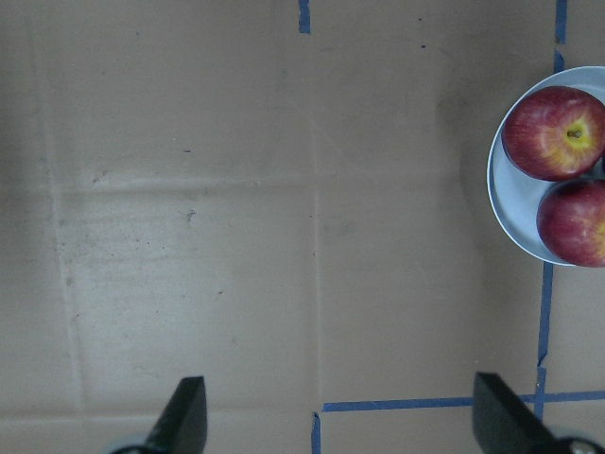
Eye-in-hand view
How far forward must the end effector still travel before its fingertips draw even with the plate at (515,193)? Answer in inches. A rough figure will do.
Answer:
11
Estimate how far the apple at (553,131) sits to the left or right of the gripper tips. Answer in inches. A rough figure will do.
Answer:
right: 7
How far must the end effector travel sideways and vertically to aim directly at the plate? Answer in inches. A rough figure will do.
Answer:
right: 7 and up: 3
tcp to the apple at (553,131) along the approach axis, how far
Answer in inches. A rough figure will do.
Answer:
8
